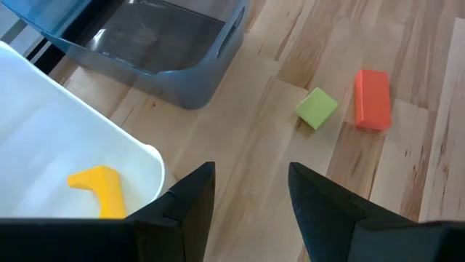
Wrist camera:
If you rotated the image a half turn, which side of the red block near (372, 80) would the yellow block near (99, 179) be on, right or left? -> right
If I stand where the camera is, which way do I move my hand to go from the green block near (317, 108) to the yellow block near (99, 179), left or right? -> left
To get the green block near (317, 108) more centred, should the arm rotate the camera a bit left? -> no
